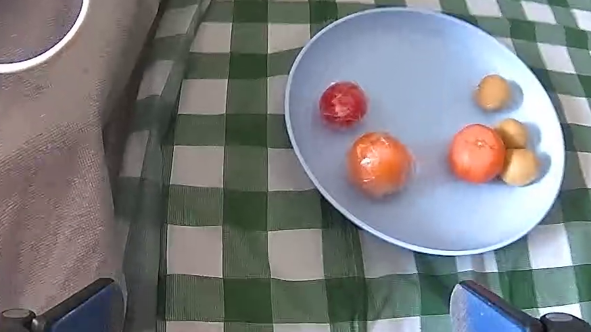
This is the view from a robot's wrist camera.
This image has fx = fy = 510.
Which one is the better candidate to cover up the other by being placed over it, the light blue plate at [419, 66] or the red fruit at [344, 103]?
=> the light blue plate
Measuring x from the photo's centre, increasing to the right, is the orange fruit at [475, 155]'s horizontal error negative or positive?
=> positive
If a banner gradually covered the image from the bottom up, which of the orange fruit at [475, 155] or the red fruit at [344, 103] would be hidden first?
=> the orange fruit
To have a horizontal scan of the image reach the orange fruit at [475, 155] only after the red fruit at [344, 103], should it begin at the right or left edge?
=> left
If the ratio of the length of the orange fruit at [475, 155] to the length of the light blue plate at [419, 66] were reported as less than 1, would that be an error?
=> no
